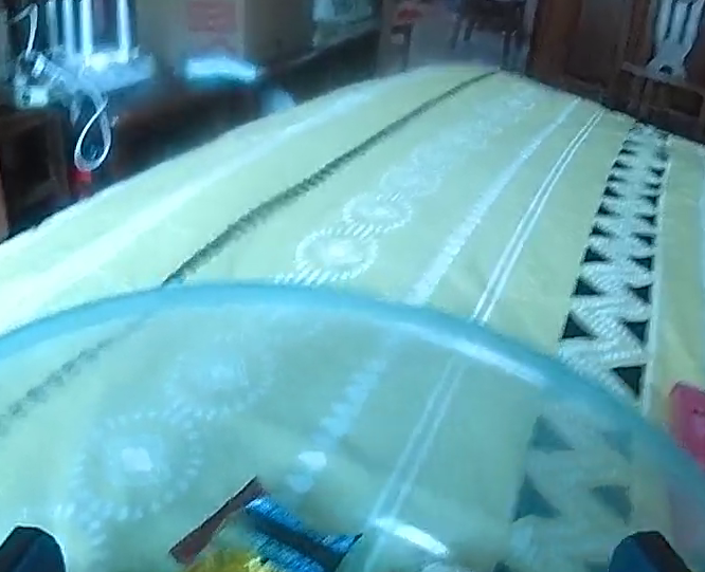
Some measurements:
### i need the depth for point (x=375, y=132)
(Unit: cm) Leave out the unit.
87.9

### Which would the camera see as farther away: point (x=392, y=172) or point (x=226, y=448)?
point (x=392, y=172)

### Where along the depth axis is point (x=440, y=21), counting from the camera in cm? Leave out the unit.
427.6

### Quick one: point (x=16, y=335) or point (x=101, y=202), which is farther out from the camera?
point (x=101, y=202)

